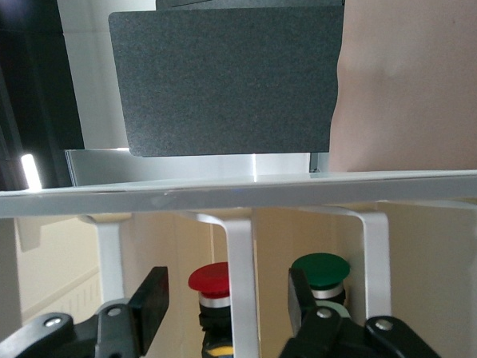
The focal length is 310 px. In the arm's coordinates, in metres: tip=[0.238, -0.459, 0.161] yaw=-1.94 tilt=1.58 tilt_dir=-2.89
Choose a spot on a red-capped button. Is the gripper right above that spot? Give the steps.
Red-capped button: at (208, 280)
Where the gripper would land: (226, 292)
Gap right in the image ≈ 0.019 m (as if seen from straight overhead; perspective puts the point's pixel left of the landing spot)
Gap up in the image ≈ -0.019 m (as if seen from straight overhead; perspective puts the point's pixel above the landing spot)
Image right, in the arm's axes = (cos(yaw), sin(yaw)) = (cos(-1.94), sin(-1.94)) = (-0.361, -0.933)
Image up, in the arm's axes = (-sin(yaw), cos(yaw)) = (0.933, -0.361)
Move = gap right × image right + gap up × image up = 0.019 × (-0.361, -0.933) + (-0.019) × (0.933, -0.361) = (-0.025, -0.011) m
Target = tip + move = (0.238, -0.459) + (-0.025, -0.011) = (0.213, -0.470) m
Length of the move = √((-0.025)² + (-0.011)²) = 0.027 m
Lined up (within 0.02 m)? 0.027 ≥ 0.02, so no
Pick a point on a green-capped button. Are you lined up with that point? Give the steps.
Green-capped button: at (326, 269)
Where the gripper would land: (226, 292)
Gap right in the image ≈ 0.029 m
Gap up in the image ≈ -0.030 m (as if seen from straight overhead; perspective puts the point's pixel above the landing spot)
Image right, in the arm's axes = (cos(yaw), sin(yaw)) = (cos(-1.94), sin(-1.94)) = (-0.361, -0.933)
Image up, in the arm's axes = (-sin(yaw), cos(yaw)) = (0.933, -0.361)
Move = gap right × image right + gap up × image up = 0.029 × (-0.361, -0.933) + (-0.030) × (0.933, -0.361) = (-0.038, -0.016) m
Target = tip + move = (0.238, -0.459) + (-0.038, -0.016) = (0.200, -0.475) m
Length of the move = √((-0.038)² + (-0.016)²) = 0.041 m
Lined up (within 0.02 m)? 0.041 ≥ 0.02, so no
